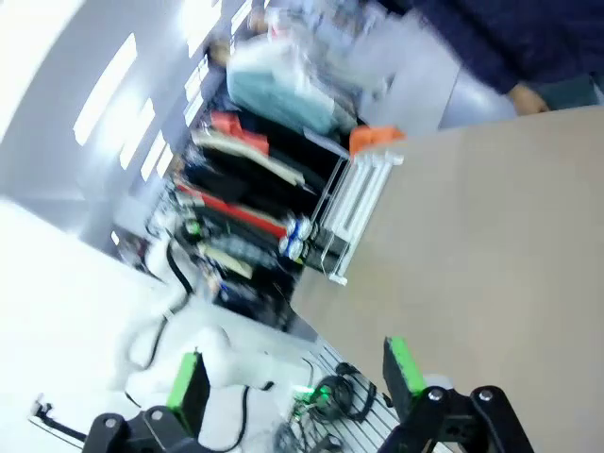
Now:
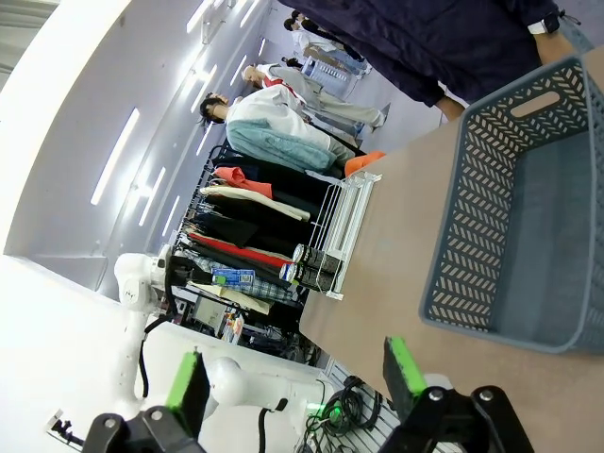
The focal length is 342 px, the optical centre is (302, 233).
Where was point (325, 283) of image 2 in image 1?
[329, 265]
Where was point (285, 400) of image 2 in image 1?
[271, 383]
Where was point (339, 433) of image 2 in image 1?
[325, 420]
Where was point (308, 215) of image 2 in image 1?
[302, 181]
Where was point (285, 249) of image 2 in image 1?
[273, 211]
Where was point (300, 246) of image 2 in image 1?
[308, 223]
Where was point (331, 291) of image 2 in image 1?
[335, 274]
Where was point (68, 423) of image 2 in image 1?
[49, 405]
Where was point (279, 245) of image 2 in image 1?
[268, 207]
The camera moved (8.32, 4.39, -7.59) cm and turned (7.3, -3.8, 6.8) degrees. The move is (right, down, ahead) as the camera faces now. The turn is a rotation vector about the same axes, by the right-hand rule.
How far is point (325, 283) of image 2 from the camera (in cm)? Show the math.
In image 1: (329, 265)
Lens distortion: small
Without the rotation = (329, 265) rotated by (-7.3, 3.8, -6.8) degrees = (359, 305)
Shift in x = 359 − 325 = 34 px
Pixels from centre = 359 − 302 = 57 px
Depth = (focal length × move right − pixels from centre × move ahead) ÷ shift = (342 × 8.32 − 57 × (-7.59)) ÷ 34 = (2845.44 − (-432.63)) ÷ 34 = 3278.07 ÷ 34 = 96.4 cm
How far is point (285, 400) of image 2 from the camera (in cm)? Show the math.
In image 1: (271, 383)
Lens distortion: too large to triangulate
Estimated depth ≈ 96.3 cm
